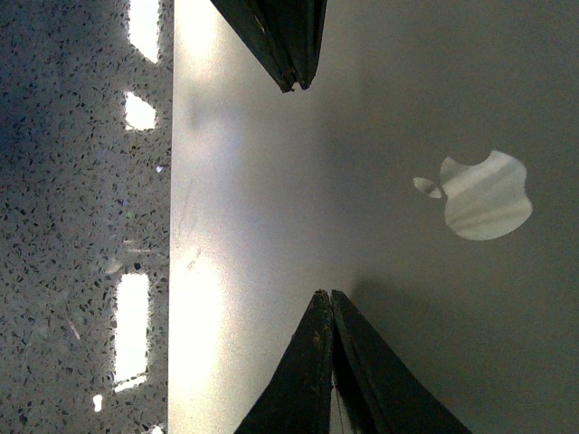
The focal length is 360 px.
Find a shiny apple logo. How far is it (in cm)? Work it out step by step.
Pixel: (489, 205)
Opposite edges: (447, 202), (523, 189)
Size in pixels = √((523 − 447)² + (202 − 189)²) = 77 px
True size ≈ 2.5 cm
Depth = focal length × true size ÷ size in pixels = 360 × 2.5 ÷ 77 = 11.7 cm
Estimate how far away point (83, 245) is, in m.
0.144
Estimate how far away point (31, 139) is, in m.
0.157
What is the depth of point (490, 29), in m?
0.128
